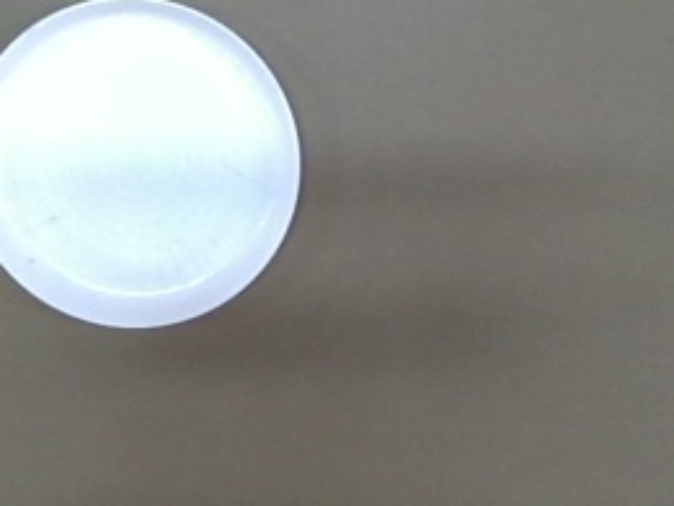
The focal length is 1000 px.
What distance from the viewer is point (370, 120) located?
1.852 feet

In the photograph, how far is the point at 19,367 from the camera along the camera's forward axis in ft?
1.909

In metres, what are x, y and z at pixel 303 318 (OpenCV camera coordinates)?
(-0.020, 0.038, 0.588)

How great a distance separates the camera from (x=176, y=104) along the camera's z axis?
552 mm

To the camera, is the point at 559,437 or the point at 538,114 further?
the point at 559,437

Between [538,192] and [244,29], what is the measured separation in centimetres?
19.2

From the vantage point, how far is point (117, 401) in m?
0.591

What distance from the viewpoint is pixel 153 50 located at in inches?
21.36

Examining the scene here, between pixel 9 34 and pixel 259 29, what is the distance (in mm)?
139

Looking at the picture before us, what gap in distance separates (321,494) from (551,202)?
22.1 centimetres

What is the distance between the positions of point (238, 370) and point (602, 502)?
237 mm

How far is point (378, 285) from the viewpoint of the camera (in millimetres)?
587

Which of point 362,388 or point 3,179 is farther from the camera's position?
point 362,388

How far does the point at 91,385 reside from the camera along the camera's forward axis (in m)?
0.588

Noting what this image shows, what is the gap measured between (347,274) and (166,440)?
0.481 feet

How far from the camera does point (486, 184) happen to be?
57.8 cm

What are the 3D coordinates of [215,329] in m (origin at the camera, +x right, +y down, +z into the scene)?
(-0.071, 0.044, 0.586)

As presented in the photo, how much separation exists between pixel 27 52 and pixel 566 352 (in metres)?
0.355

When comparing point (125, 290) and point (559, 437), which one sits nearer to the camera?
point (125, 290)

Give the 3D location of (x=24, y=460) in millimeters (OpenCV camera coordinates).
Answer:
(-187, 124, 595)

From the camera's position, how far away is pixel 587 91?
0.570 meters
